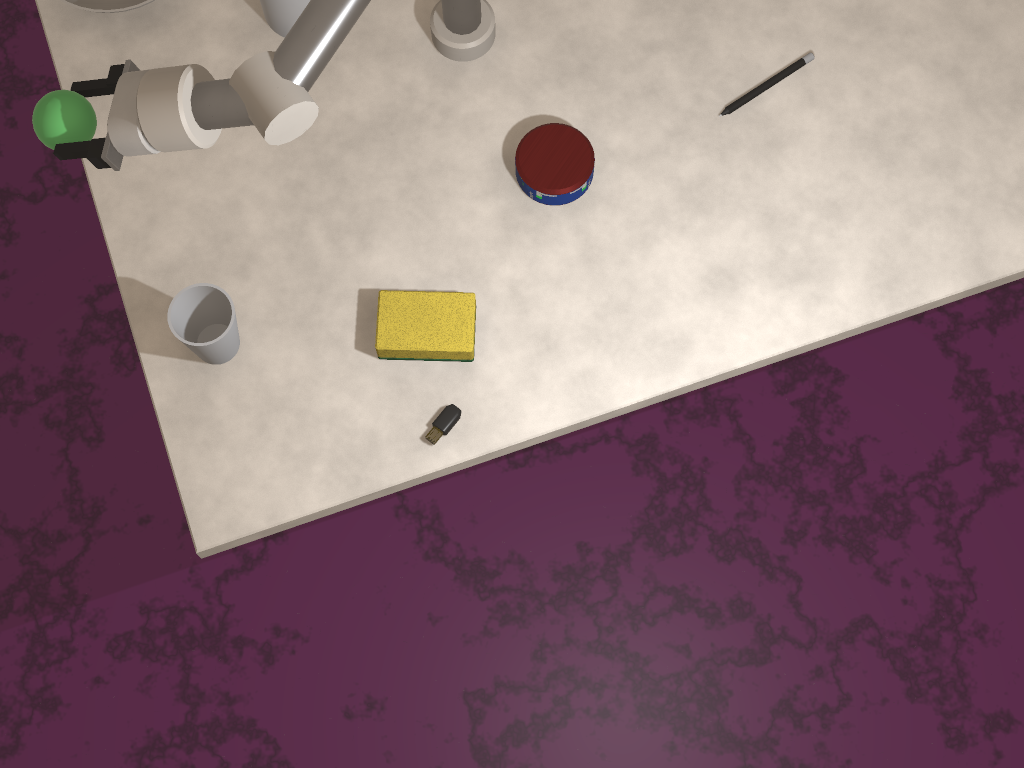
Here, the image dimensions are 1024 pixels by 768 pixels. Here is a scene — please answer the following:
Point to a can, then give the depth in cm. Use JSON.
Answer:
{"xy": [554, 164], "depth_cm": 161.7}

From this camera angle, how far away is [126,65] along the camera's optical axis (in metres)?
1.380

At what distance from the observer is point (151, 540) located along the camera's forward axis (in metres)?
2.324

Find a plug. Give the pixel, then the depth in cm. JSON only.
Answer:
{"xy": [444, 423], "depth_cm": 154.8}

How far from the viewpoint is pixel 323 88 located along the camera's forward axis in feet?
5.538

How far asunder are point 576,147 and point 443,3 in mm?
211

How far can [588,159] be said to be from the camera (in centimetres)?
161.9

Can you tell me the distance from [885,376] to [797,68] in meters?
0.836

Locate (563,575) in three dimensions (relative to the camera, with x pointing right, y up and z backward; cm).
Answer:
(7.8, -29.0, -230.2)

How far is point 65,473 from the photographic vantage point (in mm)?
2359

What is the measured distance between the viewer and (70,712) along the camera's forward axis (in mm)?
2243

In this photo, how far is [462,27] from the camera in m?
1.654

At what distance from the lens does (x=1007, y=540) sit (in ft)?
7.592

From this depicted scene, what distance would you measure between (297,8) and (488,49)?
214mm

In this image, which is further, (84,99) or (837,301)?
(837,301)

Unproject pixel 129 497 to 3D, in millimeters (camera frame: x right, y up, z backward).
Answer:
(-590, -175, -2346)

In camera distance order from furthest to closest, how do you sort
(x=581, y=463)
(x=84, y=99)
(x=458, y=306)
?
1. (x=581, y=463)
2. (x=458, y=306)
3. (x=84, y=99)

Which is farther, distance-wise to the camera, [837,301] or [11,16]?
[11,16]

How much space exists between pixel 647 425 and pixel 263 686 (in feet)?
2.314
